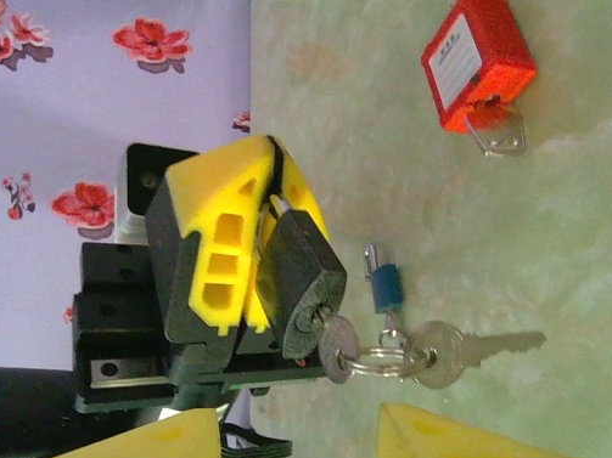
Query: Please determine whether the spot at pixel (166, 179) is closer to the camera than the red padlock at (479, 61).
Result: Yes
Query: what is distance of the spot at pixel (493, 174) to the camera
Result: 21.0 centimetres
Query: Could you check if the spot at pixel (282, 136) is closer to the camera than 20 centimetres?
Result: No
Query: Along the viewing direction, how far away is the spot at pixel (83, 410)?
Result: 15.8 centimetres
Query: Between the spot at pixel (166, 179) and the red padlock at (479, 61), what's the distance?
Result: 12.8 centimetres
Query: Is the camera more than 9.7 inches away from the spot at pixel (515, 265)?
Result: No
